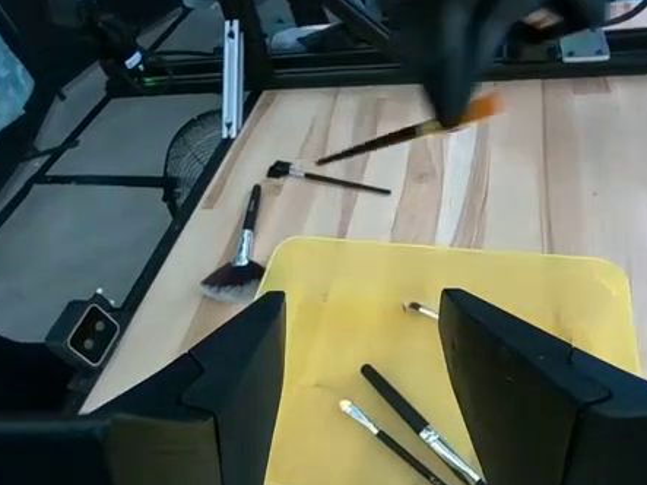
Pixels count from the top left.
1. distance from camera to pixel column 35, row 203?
215.0 centimeters
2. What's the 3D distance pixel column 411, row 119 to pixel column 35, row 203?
211.4 centimeters
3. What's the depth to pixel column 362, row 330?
39.9 centimeters
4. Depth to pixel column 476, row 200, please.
46.5 centimeters
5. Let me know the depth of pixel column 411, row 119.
57.5 centimeters
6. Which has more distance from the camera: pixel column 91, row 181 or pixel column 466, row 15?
pixel column 91, row 181
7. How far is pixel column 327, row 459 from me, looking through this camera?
33.7 centimeters
